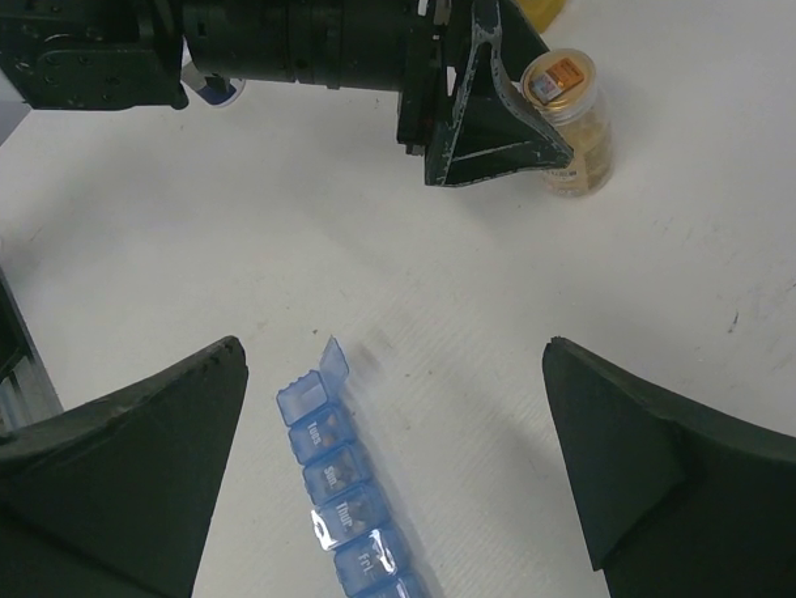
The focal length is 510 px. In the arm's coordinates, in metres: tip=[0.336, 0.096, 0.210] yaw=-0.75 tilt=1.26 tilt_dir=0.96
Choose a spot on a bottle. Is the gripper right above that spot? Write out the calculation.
Bottle: at (560, 84)
Where the gripper would land: (519, 415)
Offset right in the image ≈ 0.052 m
Offset up in the image ≈ 0.159 m
Image right, in the arm's axes = (cos(yaw), sin(yaw)) = (cos(-0.75), sin(-0.75)) = (0.732, -0.682)
Image up, in the arm's axes = (-sin(yaw), cos(yaw)) = (0.682, 0.732)
Move = offset right × image right + offset up × image up = 0.052 × (0.732, -0.682) + 0.159 × (0.682, 0.732) = (0.147, 0.081) m
Goal = tip + move = (0.336, 0.096) + (0.147, 0.081) = (0.483, 0.177) m
Length of the move = √(0.147² + 0.081²) = 0.168 m
Lined up (within 0.02 m)? 0.168 ≥ 0.02, so no
